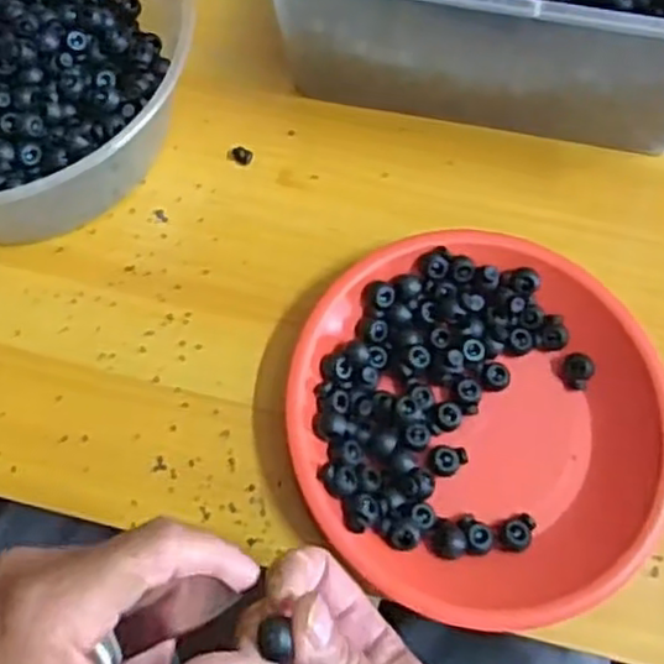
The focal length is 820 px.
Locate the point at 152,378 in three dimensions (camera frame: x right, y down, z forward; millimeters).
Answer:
(-99, 24, 462)

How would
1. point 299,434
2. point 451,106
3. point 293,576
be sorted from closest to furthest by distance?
point 293,576 < point 299,434 < point 451,106

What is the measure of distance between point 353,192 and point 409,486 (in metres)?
0.177

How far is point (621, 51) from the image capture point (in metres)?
0.424

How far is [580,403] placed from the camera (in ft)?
1.523

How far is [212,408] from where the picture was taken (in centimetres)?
46.0

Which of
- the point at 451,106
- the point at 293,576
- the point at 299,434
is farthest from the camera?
the point at 451,106

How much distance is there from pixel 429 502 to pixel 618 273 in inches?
7.13

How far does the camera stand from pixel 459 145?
508 mm

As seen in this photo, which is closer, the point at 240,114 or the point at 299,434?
the point at 299,434

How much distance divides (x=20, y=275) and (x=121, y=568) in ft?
0.793

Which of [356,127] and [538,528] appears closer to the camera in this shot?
[538,528]

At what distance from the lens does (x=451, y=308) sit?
0.464 m

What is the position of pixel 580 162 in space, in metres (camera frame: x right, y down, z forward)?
(0.154, -0.106, 0.504)

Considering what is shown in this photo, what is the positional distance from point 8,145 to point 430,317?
258mm

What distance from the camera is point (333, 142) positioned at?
507mm

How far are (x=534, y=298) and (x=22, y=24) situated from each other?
1.115ft

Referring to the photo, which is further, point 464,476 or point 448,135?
point 448,135

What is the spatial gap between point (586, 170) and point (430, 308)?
140 mm

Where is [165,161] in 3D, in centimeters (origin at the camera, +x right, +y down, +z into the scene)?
(-10.4, -10.7, 50.0)

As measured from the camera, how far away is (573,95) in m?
0.463

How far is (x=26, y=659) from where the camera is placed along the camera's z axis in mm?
275

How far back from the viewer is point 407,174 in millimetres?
505
